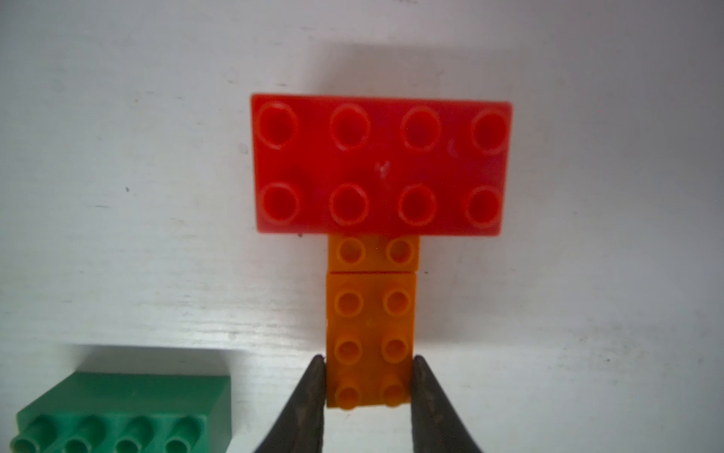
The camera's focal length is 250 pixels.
> Fingertips: closer than 2 in to the dark green brick @ 125,404?
No.
> Distance of the orange brick @ 370,314 from the gripper fingertips?
Around 1.0 in.
> from the fingertips, is the red brick @ 381,164 under 1.5 in away
No.
